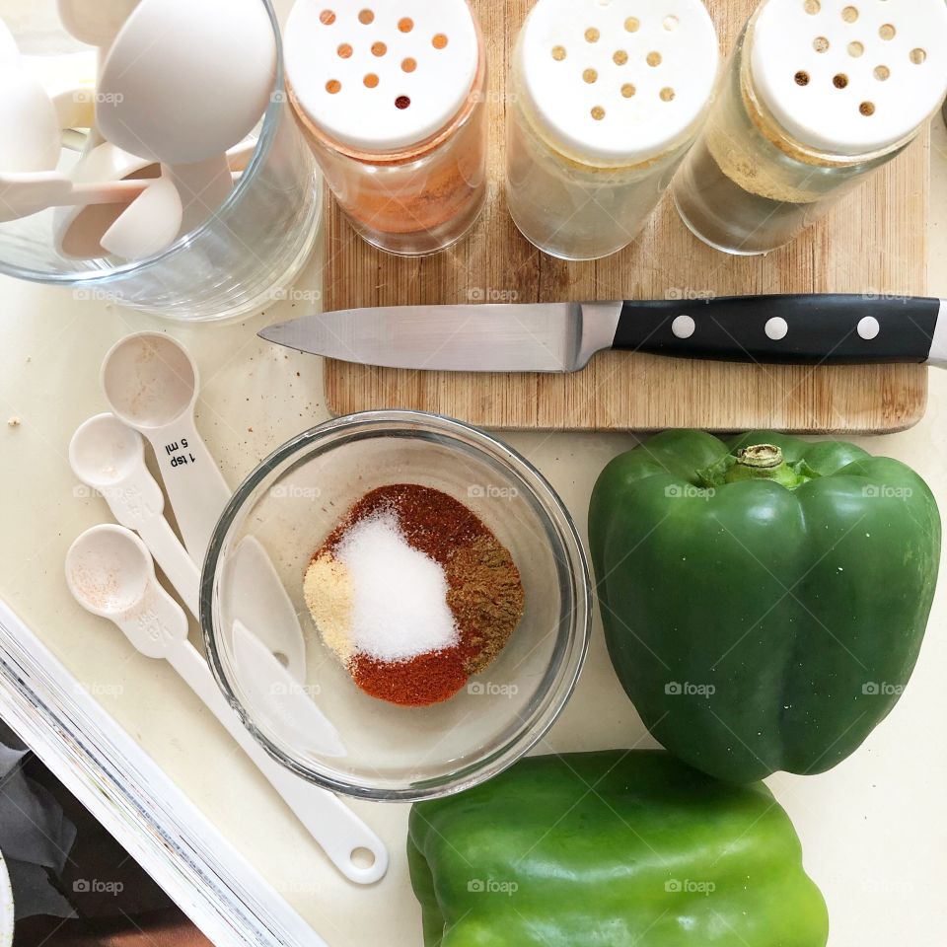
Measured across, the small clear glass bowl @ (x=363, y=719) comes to 111 millimetres.
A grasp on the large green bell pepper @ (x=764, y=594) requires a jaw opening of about 98 millimetres.
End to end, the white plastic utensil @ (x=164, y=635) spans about 133 millimetres.
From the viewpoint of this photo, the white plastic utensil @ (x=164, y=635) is 385 millimetres away.
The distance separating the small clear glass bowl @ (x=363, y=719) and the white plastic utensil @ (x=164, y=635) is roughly 65 millimetres.
